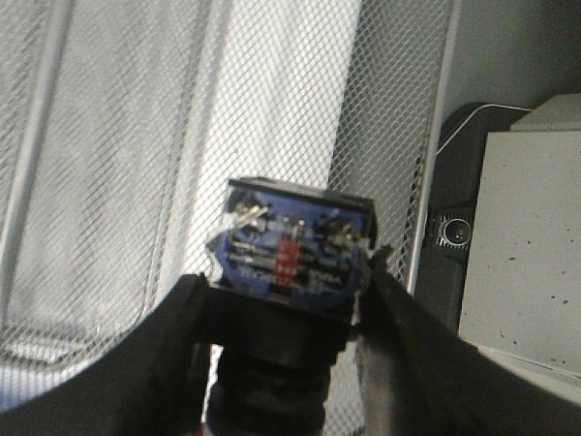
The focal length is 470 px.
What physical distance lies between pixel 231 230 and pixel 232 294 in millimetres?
15

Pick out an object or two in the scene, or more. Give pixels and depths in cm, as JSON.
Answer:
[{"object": "button", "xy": [455, 232], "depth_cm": 89.6}, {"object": "grey box", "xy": [526, 237], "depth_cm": 72.6}]

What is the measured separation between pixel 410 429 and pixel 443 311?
0.889 meters

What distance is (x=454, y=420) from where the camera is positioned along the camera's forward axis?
6.5cm

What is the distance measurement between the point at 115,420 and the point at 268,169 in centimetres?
26.6

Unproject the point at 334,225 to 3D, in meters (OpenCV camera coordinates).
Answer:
(0.010, 0.002, 0.108)

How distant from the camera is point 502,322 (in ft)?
2.445

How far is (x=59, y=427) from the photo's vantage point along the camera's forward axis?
0.061 metres

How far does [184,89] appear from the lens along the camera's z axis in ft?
1.058

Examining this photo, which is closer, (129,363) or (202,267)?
(129,363)

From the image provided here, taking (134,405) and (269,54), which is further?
(269,54)

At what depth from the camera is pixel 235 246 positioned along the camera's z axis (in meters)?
0.110

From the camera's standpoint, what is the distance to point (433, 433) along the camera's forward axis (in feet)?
0.225

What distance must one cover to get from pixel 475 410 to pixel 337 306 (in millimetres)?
45

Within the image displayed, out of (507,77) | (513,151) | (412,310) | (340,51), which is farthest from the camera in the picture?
(507,77)

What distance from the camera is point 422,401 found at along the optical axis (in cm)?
7.3

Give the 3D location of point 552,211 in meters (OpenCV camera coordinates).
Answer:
(0.373, -0.009, 0.687)

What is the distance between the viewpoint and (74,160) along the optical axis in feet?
1.052
